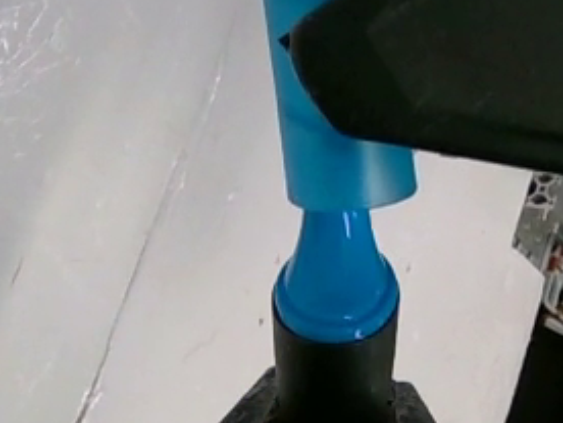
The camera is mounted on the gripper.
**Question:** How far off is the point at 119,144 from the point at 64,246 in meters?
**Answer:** 0.053 m

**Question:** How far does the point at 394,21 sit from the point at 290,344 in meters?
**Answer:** 0.042 m

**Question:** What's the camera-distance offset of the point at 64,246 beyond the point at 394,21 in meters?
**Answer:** 0.279 m

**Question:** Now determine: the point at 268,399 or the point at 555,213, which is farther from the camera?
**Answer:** the point at 555,213

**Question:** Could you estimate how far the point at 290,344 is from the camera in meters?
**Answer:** 0.102 m

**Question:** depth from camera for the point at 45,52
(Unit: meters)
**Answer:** 0.349 m

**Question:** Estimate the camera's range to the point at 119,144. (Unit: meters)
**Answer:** 0.380 m

